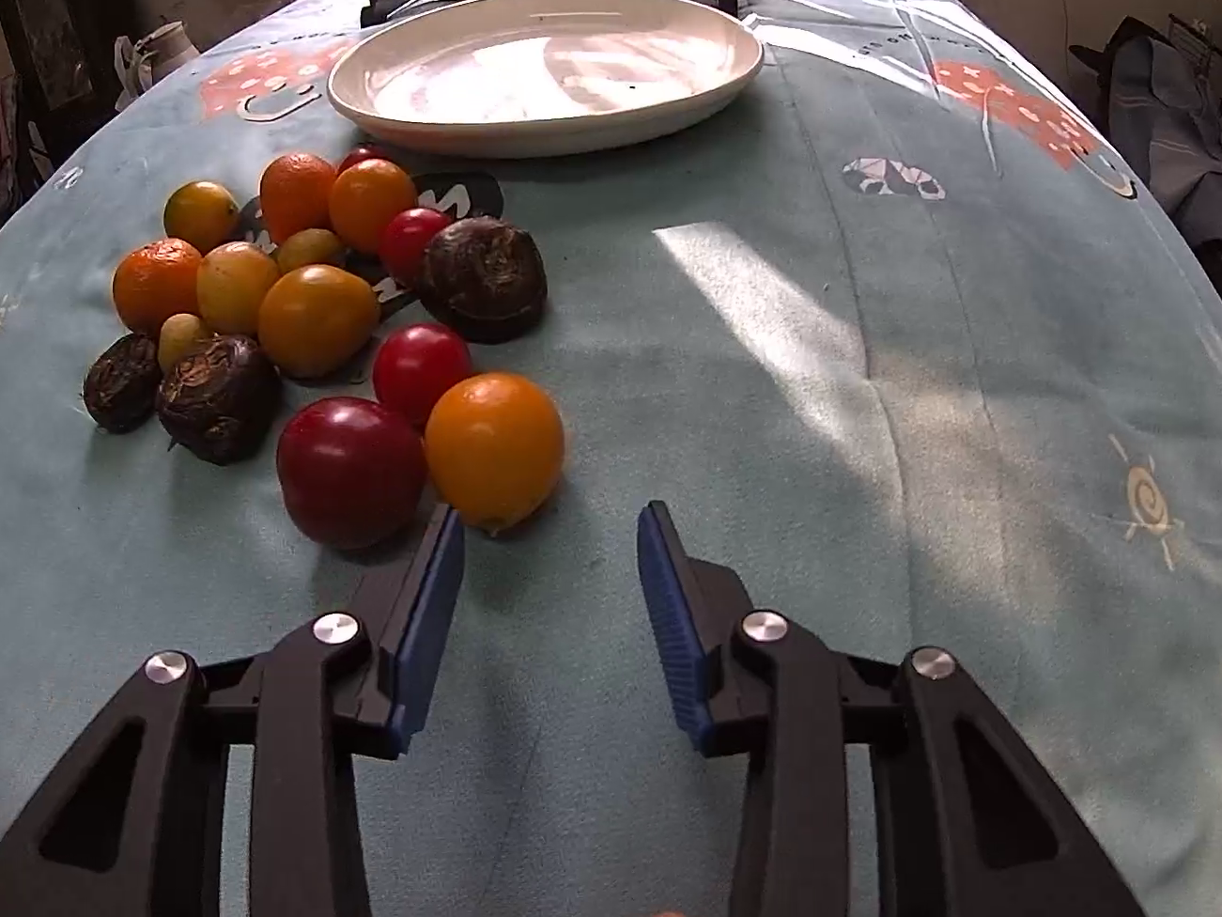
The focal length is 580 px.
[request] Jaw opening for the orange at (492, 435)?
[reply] About 4 centimeters.
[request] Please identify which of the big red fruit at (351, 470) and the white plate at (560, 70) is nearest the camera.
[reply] The big red fruit.
